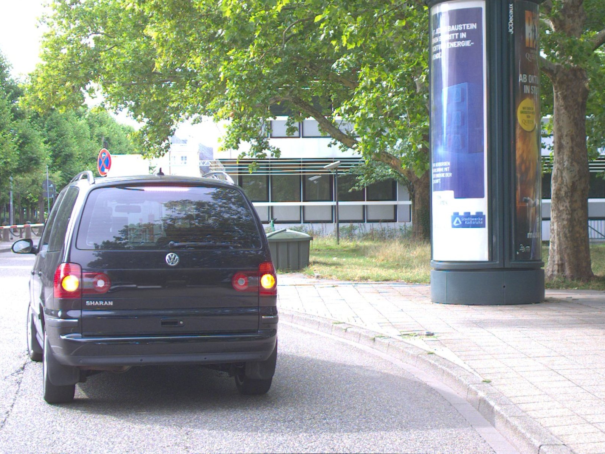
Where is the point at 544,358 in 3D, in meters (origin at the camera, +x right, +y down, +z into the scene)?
(2.14, 1.16, 11.45)

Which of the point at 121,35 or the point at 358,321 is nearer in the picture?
the point at 358,321

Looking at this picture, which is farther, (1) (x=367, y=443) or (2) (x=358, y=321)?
(2) (x=358, y=321)

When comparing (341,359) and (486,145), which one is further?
(486,145)

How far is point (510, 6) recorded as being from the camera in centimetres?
1674

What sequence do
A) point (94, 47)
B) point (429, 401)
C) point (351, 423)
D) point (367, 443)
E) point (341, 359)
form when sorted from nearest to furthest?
1. point (367, 443)
2. point (351, 423)
3. point (429, 401)
4. point (341, 359)
5. point (94, 47)

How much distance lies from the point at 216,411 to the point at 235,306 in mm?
1005

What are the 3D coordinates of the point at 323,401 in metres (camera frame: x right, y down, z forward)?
(0.16, 1.34, 10.06)

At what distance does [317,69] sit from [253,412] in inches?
1349

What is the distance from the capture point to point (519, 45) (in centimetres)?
1674

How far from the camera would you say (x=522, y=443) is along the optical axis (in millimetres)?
8097

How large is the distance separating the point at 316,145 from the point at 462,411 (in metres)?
46.7

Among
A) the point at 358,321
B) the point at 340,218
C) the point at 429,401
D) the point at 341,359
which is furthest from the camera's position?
the point at 340,218

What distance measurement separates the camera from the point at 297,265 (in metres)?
26.8

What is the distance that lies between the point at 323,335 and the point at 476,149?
12.0 feet

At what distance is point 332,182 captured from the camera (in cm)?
6112

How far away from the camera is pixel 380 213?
56995 mm

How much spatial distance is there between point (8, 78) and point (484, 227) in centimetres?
5116

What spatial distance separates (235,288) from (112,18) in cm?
3045

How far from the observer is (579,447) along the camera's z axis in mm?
7513

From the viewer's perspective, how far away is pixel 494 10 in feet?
55.2

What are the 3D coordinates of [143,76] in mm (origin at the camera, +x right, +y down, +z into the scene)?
(-4469, -4189, 36346)

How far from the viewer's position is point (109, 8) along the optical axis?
38.6 metres
